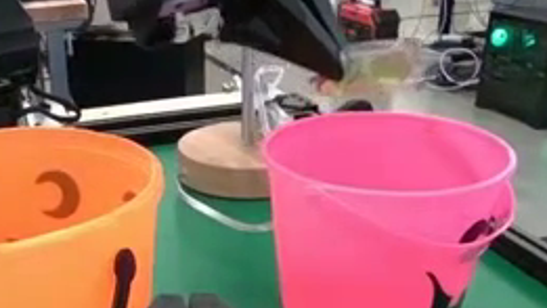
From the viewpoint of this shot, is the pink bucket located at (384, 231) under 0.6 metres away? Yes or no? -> yes
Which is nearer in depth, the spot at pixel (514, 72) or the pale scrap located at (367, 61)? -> the pale scrap located at (367, 61)
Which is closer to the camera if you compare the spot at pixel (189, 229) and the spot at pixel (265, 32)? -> the spot at pixel (265, 32)
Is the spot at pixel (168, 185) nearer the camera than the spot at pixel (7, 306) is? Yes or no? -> no
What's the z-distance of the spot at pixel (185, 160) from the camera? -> 0.658 metres
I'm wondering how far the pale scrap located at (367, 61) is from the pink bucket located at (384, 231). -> 0.106 metres
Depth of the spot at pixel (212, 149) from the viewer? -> 0.673 metres
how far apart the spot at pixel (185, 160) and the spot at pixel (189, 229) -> 0.093 metres
